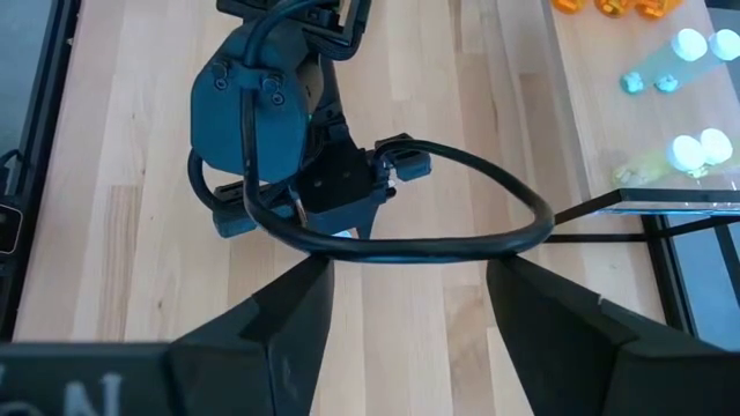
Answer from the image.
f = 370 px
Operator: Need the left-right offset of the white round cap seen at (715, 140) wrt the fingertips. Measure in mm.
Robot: Right: 255 mm
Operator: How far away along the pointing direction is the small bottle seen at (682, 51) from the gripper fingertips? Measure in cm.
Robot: 23.9 cm
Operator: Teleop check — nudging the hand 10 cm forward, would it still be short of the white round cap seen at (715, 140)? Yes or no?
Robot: Yes
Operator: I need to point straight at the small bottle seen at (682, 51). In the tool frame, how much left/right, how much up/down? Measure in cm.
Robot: Right: 25.1 cm and up: 6.9 cm
